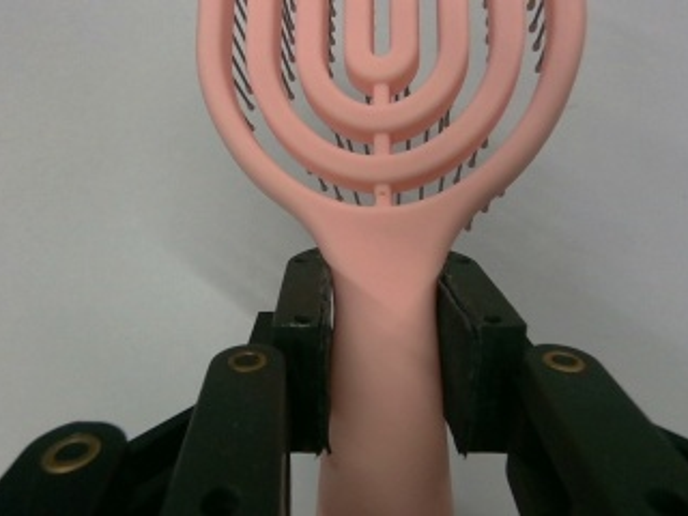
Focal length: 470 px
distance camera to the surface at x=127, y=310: 15.6 cm
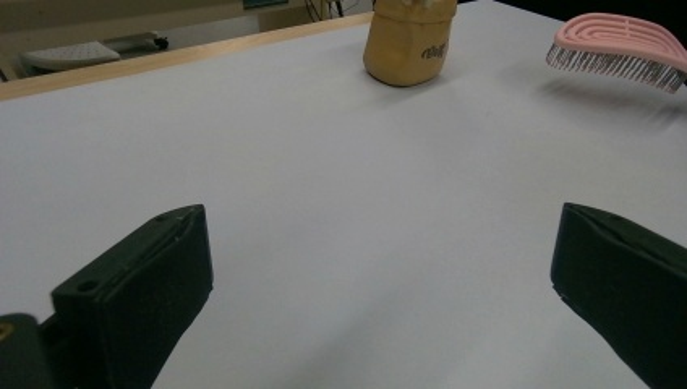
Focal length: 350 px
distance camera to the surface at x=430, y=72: 34.3 cm
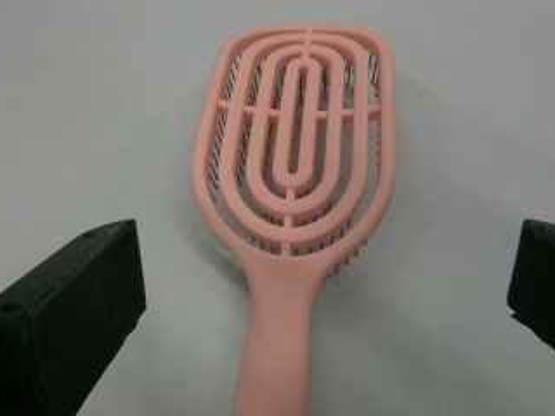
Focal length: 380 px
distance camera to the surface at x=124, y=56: 19.8 cm
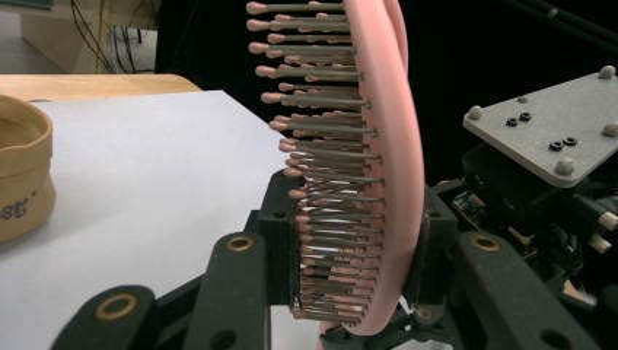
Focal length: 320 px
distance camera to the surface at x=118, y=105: 38.8 cm
